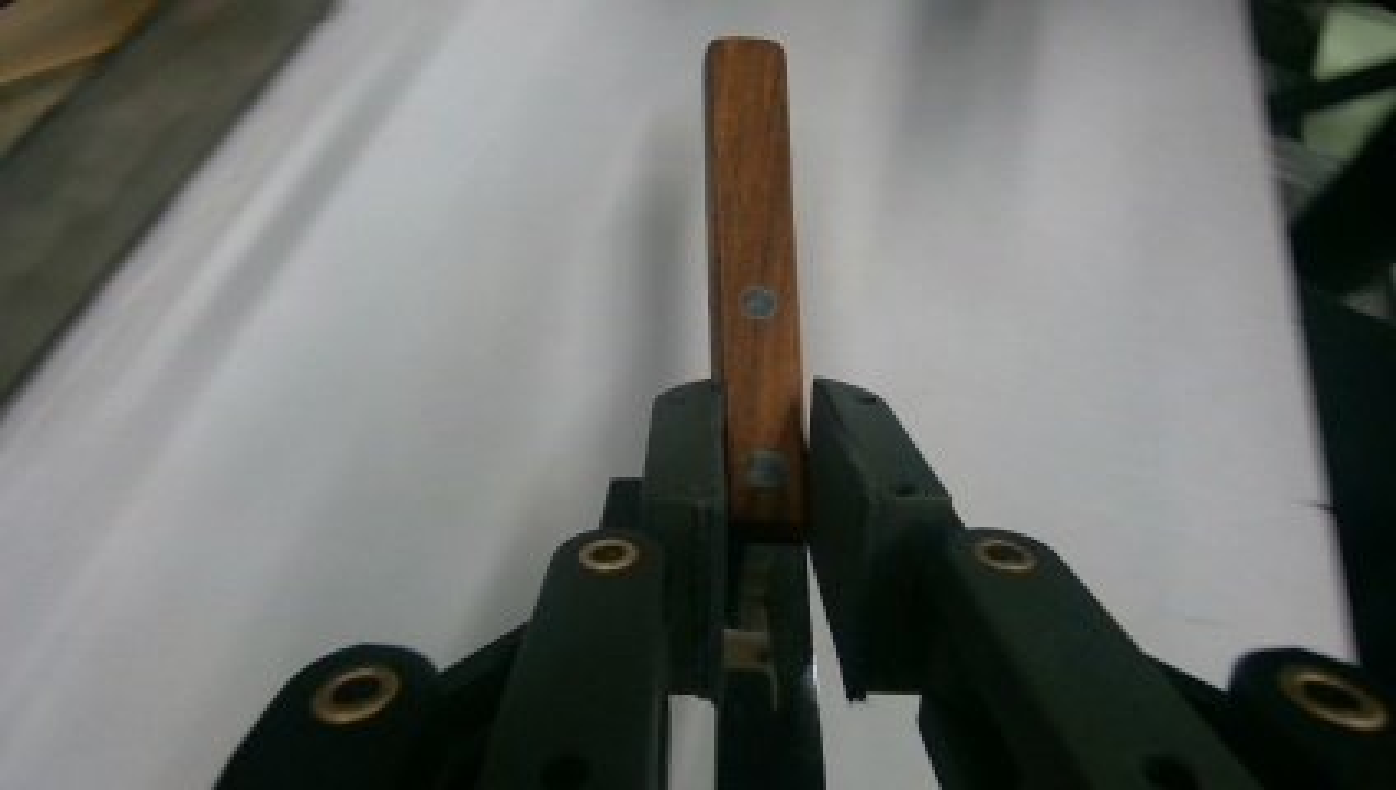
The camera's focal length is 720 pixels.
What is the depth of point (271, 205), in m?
0.164
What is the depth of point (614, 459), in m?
0.146
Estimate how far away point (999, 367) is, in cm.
16.4
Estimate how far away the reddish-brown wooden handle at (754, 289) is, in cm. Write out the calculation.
Physical size ≈ 1.2 cm
Opposite edges: (712, 291), (794, 288)
Apparent size = √((794 − 712)² + (291 − 288)²) = 82 px
Depth = focal length × physical size / apparent size = 720 × 1.2 / 82 = 10.5 cm
